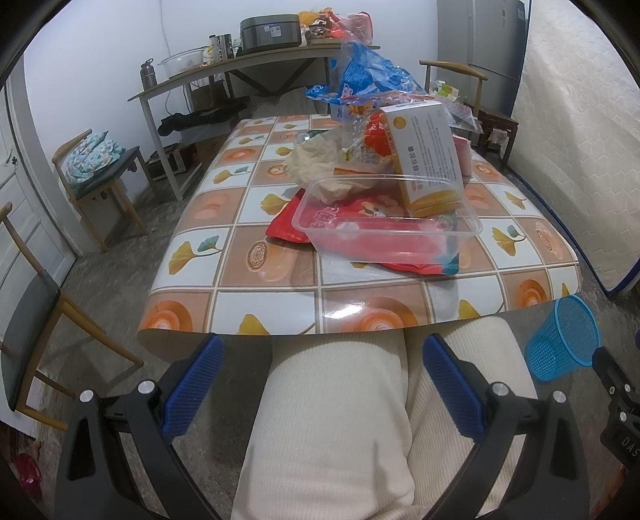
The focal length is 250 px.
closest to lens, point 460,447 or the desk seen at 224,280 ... point 460,447
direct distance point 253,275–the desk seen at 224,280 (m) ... 0.031
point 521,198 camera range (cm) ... 32.8
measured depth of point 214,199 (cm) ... 34.7
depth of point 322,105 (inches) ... 55.2
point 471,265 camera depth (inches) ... 9.5
